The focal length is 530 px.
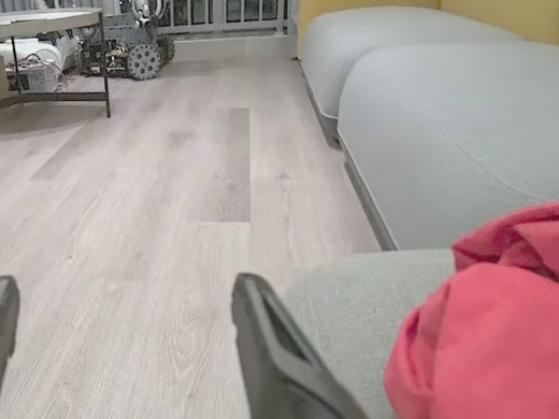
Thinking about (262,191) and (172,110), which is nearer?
(262,191)

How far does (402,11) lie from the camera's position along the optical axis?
7.884 feet

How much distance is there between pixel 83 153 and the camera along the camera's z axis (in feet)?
6.209

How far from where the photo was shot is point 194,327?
98.0 centimetres

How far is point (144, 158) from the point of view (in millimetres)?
1821

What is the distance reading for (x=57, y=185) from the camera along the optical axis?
5.247 ft

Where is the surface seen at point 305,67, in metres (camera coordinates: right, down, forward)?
(0.106, -0.626, 2.511)

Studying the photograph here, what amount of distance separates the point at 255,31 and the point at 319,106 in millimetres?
2203

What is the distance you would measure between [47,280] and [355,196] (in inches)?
33.32

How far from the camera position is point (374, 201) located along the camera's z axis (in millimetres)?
1262

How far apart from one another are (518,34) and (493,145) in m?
1.279

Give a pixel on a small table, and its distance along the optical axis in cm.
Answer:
(20,29), 203.7 cm

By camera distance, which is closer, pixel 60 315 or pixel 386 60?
pixel 60 315

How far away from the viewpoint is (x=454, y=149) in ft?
2.953

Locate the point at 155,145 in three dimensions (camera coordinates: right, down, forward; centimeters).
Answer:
(-44.7, -23.5, 196.1)

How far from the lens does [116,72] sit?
126.41 inches

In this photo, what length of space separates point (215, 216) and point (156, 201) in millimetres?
201
